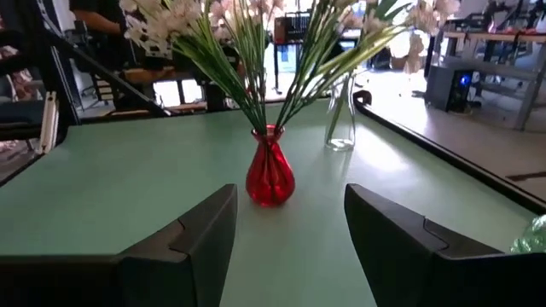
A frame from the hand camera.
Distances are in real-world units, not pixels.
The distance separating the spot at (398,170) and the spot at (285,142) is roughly 8.3 inches.
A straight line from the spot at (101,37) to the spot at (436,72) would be 140.3 inches long.
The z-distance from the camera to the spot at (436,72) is 134.9 inches.
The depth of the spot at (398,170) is 17.1 inches.
